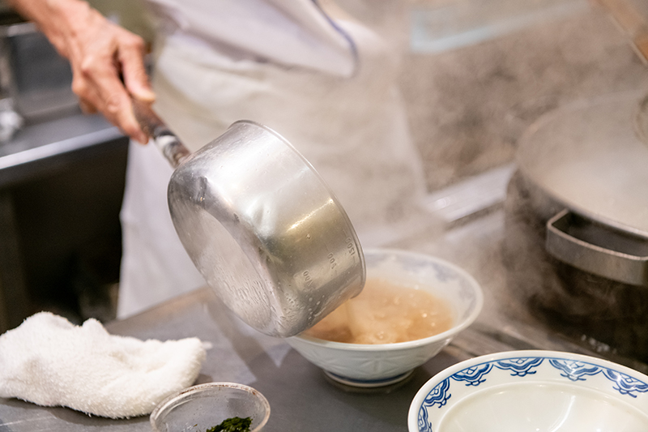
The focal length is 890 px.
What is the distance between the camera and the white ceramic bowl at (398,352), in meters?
0.801 meters

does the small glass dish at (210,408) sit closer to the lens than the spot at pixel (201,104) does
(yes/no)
yes

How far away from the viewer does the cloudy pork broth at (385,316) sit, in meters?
0.901 meters

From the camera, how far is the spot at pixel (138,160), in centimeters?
135.0 centimeters

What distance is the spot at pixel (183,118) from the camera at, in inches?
49.0 inches

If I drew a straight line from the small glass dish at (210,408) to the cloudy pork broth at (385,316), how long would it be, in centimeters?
20.9 centimeters

